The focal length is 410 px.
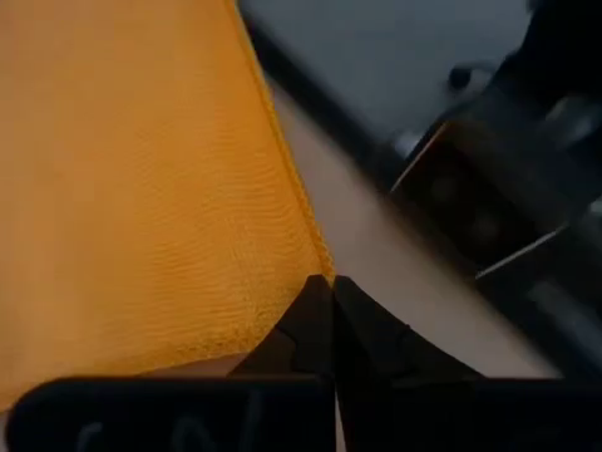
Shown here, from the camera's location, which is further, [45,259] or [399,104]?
[399,104]

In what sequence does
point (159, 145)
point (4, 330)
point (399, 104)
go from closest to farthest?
1. point (4, 330)
2. point (159, 145)
3. point (399, 104)

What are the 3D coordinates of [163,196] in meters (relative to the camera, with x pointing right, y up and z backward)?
(-0.048, 0.010, -0.140)

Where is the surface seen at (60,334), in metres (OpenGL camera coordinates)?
(-0.074, -0.033, -0.123)

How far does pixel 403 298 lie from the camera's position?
14.5cm

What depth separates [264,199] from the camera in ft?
0.46

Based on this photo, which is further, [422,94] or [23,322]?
[422,94]

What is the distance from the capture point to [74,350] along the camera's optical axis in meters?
0.12

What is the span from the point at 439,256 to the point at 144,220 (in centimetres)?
10.6

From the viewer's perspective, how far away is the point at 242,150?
0.15 metres

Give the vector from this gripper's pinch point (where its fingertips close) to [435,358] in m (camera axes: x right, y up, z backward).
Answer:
(0.012, -0.001, 0.045)

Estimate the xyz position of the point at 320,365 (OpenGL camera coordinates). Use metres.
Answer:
(0.003, -0.021, -0.061)

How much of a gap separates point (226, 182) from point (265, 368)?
0.09 meters

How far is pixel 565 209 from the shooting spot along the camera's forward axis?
106 millimetres

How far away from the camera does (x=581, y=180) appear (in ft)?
0.36

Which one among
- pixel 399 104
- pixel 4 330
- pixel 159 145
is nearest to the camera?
pixel 4 330

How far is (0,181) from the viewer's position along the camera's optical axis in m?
0.14

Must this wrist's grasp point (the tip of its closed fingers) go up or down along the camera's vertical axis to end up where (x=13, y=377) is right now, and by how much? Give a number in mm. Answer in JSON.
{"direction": "down", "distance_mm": 24}

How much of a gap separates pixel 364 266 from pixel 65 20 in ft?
0.51

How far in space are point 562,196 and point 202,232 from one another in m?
0.11

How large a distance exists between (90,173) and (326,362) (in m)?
0.12

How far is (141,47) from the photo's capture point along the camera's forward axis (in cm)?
16.1

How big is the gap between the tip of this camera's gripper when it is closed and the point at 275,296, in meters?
0.02

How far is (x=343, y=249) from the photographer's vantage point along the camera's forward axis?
0.15 meters

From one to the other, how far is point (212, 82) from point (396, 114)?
79 mm

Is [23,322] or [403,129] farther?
[403,129]

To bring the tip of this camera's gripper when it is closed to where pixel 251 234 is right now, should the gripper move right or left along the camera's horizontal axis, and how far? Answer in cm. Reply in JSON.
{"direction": "left", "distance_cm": 2.6}
